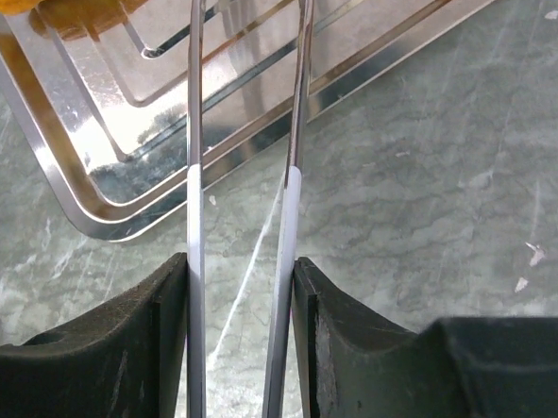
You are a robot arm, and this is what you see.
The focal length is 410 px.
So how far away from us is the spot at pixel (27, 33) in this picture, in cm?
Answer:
Estimated at 25.2 cm.
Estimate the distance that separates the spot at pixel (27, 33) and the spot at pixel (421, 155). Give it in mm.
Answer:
Around 250 mm.
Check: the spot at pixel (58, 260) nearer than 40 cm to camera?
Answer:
Yep
